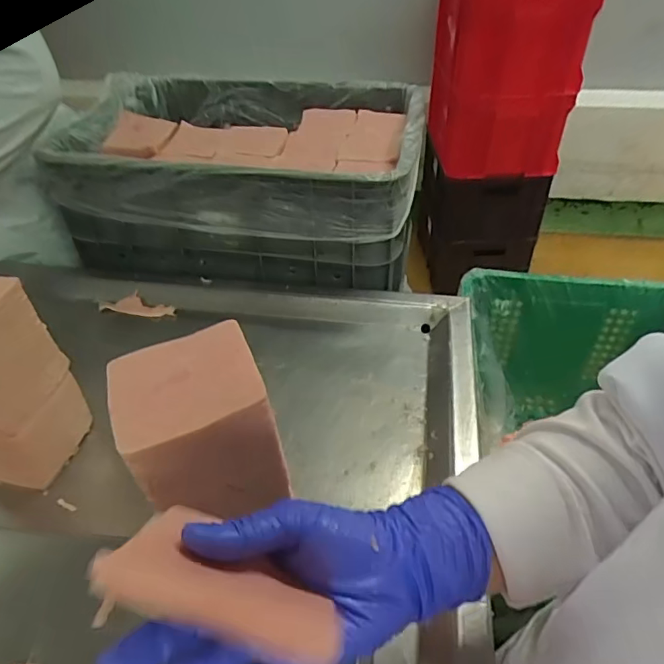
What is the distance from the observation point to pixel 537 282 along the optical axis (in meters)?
0.88

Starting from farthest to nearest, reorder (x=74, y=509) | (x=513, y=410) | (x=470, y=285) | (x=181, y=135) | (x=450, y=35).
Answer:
(x=450, y=35)
(x=513, y=410)
(x=470, y=285)
(x=181, y=135)
(x=74, y=509)

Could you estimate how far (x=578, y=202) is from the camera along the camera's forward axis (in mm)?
2632

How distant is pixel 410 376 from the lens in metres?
0.61

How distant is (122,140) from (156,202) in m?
0.17

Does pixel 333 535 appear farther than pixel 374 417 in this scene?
No

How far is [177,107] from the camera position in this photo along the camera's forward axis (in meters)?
0.96

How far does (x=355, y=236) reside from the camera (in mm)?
680

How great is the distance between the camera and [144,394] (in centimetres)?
32.5

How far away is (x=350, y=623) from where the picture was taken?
24.3 cm

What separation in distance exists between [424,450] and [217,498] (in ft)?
0.81

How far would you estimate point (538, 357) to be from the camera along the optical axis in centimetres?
96.3

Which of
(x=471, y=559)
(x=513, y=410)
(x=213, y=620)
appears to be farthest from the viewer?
(x=513, y=410)

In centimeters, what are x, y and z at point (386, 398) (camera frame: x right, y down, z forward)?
(6.3, 7.7, 58.9)

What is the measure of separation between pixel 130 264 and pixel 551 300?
2.310 ft

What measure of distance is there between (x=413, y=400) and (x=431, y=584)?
326mm

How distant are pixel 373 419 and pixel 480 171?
1.48m

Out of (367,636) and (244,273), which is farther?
(244,273)

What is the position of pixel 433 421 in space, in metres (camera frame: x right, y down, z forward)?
(0.108, 0.094, 0.543)

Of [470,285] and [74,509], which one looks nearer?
[74,509]

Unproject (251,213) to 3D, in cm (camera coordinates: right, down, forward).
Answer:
(-10.6, -15.6, 67.4)

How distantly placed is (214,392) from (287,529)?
0.374ft

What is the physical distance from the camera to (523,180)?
1.86m
